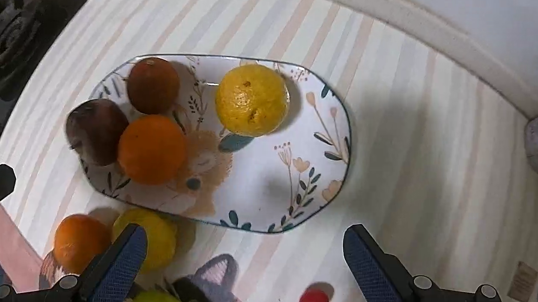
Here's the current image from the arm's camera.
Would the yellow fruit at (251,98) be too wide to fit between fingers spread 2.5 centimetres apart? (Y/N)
Y

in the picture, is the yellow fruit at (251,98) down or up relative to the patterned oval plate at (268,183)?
up

